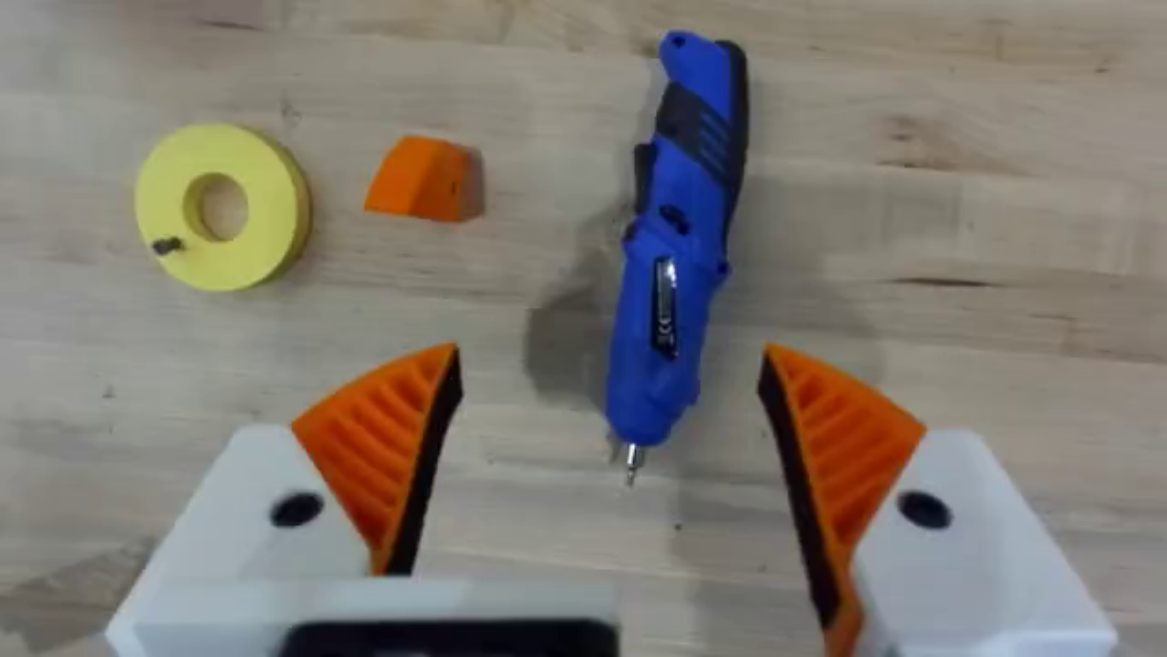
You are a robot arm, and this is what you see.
**Question:** How long is the screwdriver located at 679,256 from one end to the other? (in mm) Roughly is fine.
**Answer:** 220 mm

**Question:** Hey, how wide's the screwdriver located at 679,256? (in mm) Roughly is fine.
**Answer:** 53 mm

